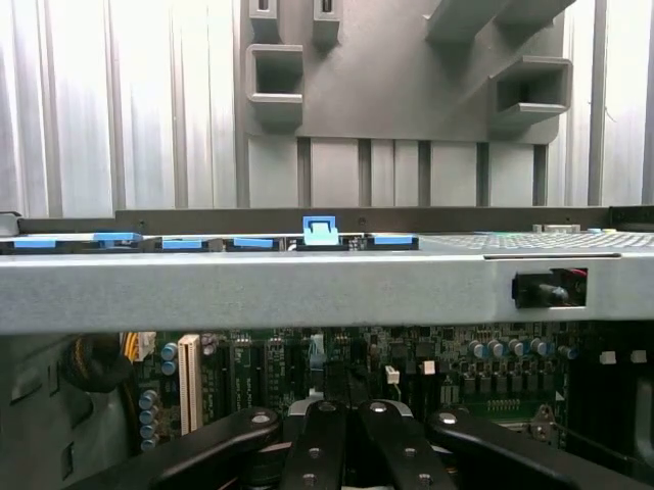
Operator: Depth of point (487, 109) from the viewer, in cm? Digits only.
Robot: 26.1
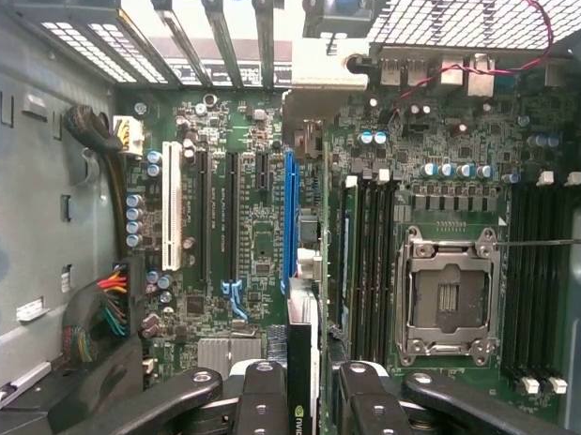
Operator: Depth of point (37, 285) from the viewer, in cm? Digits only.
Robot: 17.5
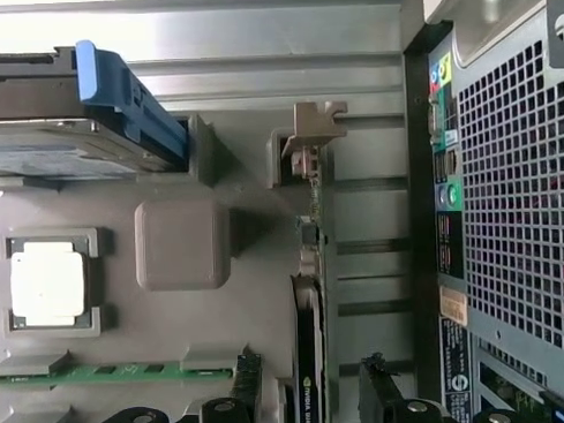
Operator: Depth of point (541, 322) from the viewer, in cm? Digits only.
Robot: 16.6
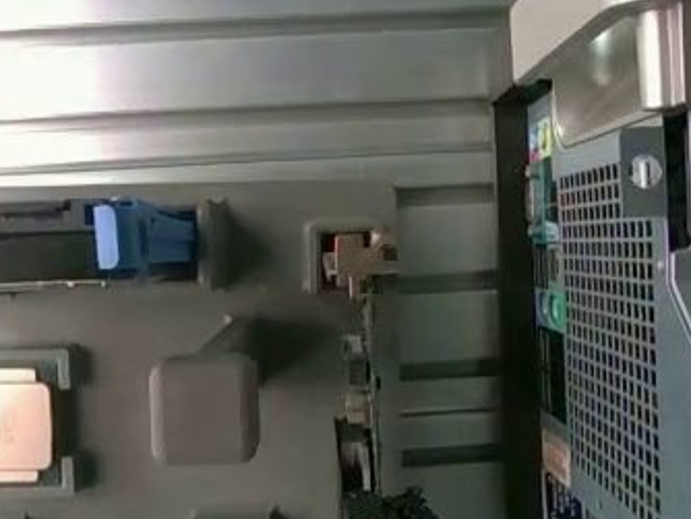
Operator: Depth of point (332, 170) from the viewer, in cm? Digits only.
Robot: 37.2
